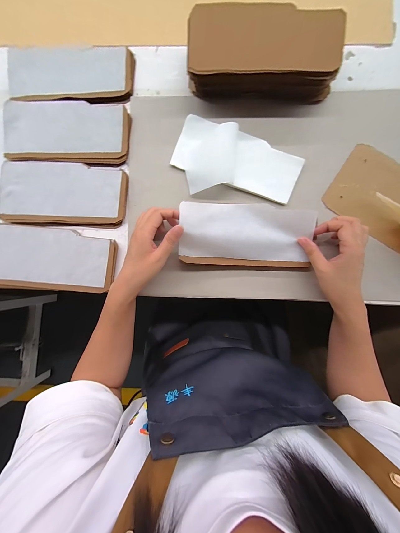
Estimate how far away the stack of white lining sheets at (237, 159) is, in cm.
34.3
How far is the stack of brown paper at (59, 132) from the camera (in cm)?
36.0
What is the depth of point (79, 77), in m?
0.354
